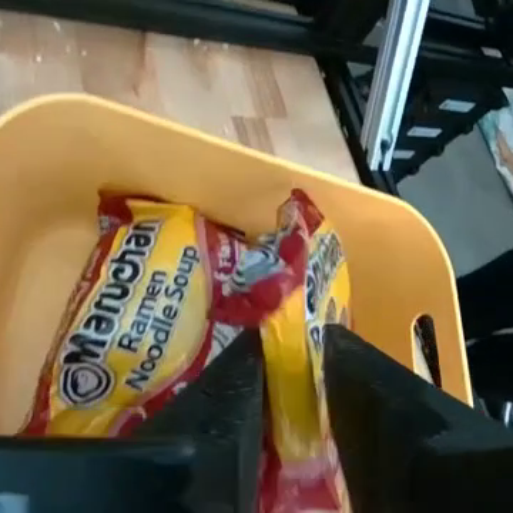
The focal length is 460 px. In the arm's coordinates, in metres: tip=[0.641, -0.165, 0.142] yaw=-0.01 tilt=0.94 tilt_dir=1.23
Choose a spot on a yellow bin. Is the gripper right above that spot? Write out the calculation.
Yellow bin: pixel (71, 144)
Where the gripper would land: (291, 341)
Offset right in the image: about -0.062 m
Offset up in the image: about 0.094 m
Image right, in the arm's axes = (cos(yaw), sin(yaw)) = (cos(-0.01), sin(-0.01)) = (1.000, -0.010)
Image up, in the arm's axes = (-sin(yaw), cos(yaw)) = (0.010, 1.000)
Move = offset right * image right + offset up * image up = -0.062 * (1.000, -0.010) + 0.094 * (0.010, 1.000) = (-0.061, 0.095) m
Target = tip + move = (0.641, -0.165) + (-0.061, 0.095) = (0.580, -0.070) m
Length of the move = sqrt((-0.061)^2 + 0.095^2) = 0.113 m
Lined up (within 0.02 m)? 0.113 >= 0.02, so no
